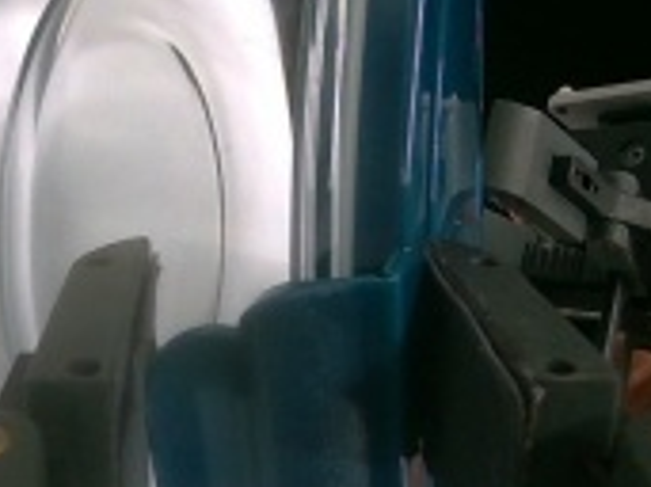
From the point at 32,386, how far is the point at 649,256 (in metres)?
0.213

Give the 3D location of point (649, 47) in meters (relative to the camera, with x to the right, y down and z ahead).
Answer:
(0.384, -0.237, 1.067)

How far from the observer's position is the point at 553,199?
8.78 inches

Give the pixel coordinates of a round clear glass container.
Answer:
[127, 161]

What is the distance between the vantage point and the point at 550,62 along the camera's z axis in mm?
1099

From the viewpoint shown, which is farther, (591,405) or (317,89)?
(317,89)

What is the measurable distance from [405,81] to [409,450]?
0.141 feet

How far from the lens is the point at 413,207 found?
100 mm

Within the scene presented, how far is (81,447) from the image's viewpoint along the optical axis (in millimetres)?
71

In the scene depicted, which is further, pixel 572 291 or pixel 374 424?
pixel 572 291

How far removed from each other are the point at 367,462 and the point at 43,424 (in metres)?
0.038

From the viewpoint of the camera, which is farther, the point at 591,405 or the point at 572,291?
the point at 572,291

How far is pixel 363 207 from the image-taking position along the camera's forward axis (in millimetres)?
99

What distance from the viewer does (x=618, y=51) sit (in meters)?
1.076

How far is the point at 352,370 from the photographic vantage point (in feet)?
0.299

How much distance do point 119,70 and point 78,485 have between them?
9.5cm

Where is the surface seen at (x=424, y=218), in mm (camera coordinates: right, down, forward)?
(12, -3, 107)

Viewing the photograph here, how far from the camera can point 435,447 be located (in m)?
0.096
